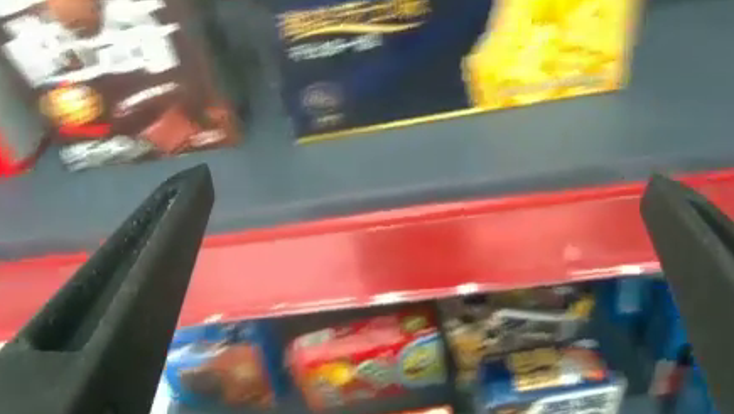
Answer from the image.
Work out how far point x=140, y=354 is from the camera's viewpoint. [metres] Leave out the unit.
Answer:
0.090
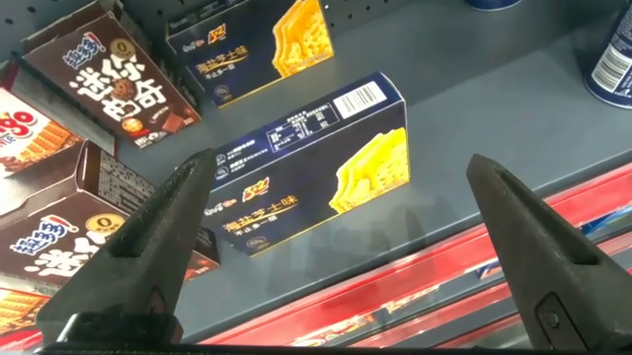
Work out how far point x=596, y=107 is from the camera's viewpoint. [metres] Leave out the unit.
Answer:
0.286
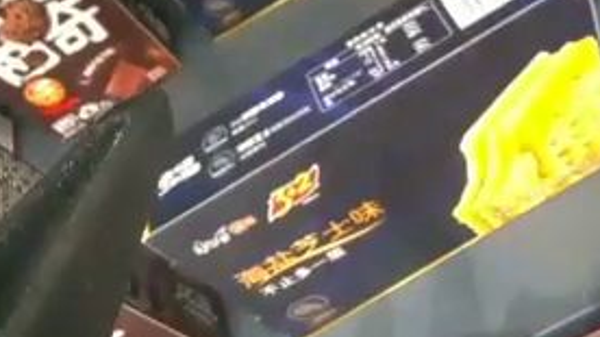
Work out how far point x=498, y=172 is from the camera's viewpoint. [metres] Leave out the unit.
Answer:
0.265
